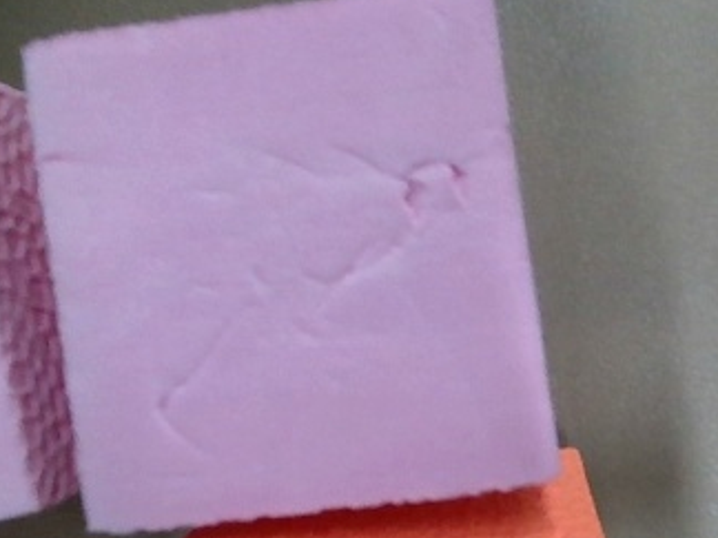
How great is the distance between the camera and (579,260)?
159mm

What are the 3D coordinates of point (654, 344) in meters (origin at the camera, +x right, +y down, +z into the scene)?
(0.056, 0.014, 0.156)

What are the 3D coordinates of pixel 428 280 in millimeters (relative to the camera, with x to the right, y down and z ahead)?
(9, 1, 103)

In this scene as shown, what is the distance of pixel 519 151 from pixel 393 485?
0.263ft

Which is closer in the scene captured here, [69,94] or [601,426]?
[69,94]

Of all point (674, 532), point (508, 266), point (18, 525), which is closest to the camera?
point (508, 266)

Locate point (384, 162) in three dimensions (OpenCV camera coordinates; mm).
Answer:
(3, -13, 104)

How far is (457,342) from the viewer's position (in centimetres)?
10.2

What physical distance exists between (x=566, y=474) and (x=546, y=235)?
0.048 m

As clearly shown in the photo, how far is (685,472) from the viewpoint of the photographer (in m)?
0.154

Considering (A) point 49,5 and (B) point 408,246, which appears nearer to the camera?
(B) point 408,246

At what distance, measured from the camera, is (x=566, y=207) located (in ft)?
0.522

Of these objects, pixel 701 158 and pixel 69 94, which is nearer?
pixel 69 94

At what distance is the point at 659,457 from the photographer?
0.510 ft

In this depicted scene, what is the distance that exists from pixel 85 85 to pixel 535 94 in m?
0.083

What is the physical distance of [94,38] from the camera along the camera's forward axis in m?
0.113

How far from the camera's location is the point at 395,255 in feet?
0.341

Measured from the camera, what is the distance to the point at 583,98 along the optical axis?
0.521ft

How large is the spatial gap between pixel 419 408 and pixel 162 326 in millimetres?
33

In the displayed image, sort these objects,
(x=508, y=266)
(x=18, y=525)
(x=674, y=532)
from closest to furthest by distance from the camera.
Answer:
(x=508, y=266)
(x=674, y=532)
(x=18, y=525)

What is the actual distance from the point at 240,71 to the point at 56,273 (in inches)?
1.34

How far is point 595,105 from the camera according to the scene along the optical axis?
0.520ft

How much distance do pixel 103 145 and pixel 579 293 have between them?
8.9cm
